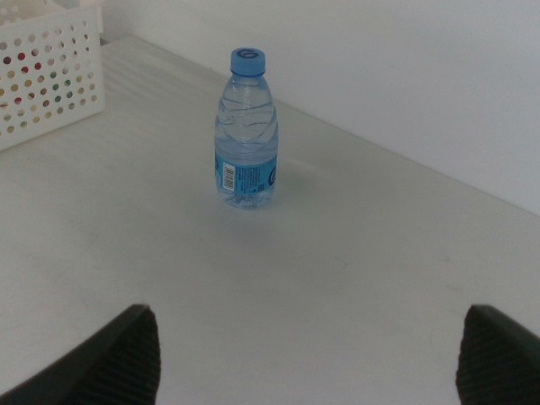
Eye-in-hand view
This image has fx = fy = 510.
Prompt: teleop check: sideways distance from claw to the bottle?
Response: Left: 4.6 centimetres

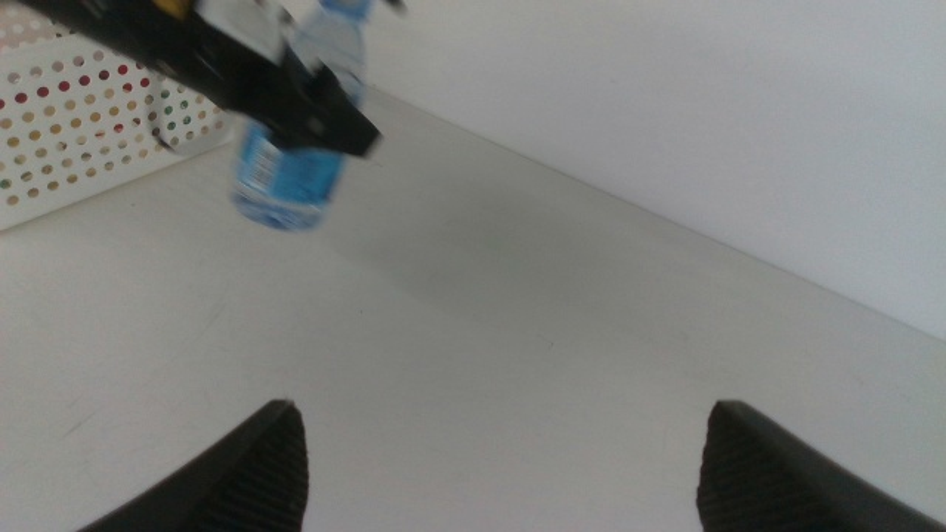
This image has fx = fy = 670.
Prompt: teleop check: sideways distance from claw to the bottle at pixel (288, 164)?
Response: Left: 11.5 centimetres

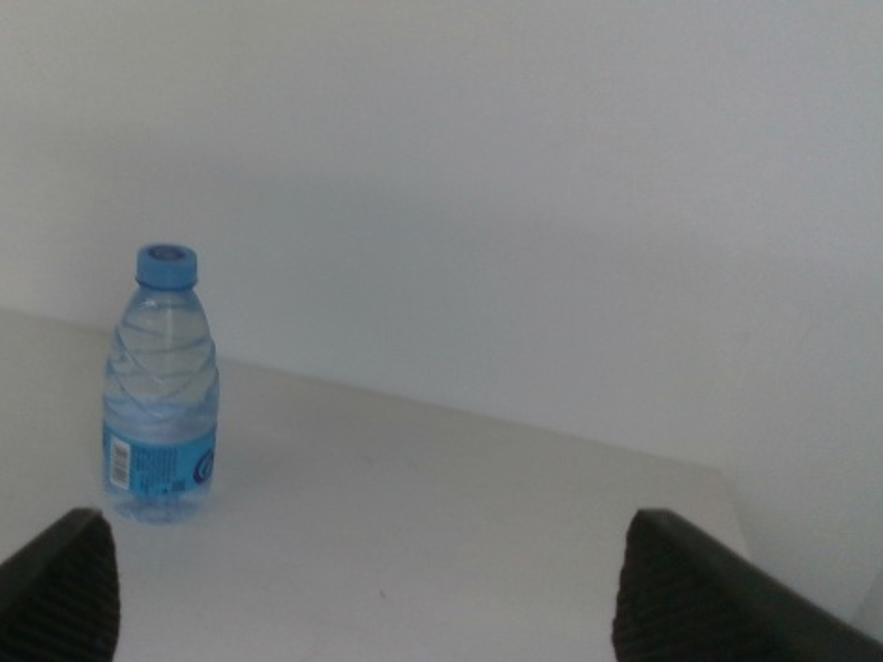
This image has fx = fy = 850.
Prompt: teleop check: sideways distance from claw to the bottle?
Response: Left: 9.8 centimetres

